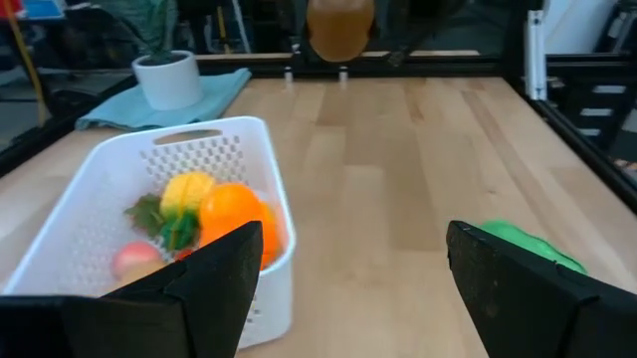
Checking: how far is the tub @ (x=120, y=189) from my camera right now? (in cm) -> roughly 28.1 cm
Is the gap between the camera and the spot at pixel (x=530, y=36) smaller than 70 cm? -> yes
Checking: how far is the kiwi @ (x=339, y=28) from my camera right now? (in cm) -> roughly 22.7 cm
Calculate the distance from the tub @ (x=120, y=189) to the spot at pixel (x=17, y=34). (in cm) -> roughly 228.1 cm
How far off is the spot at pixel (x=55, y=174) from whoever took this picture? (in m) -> roughly 0.396 m
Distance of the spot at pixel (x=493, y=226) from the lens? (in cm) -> roughly 26.3 cm
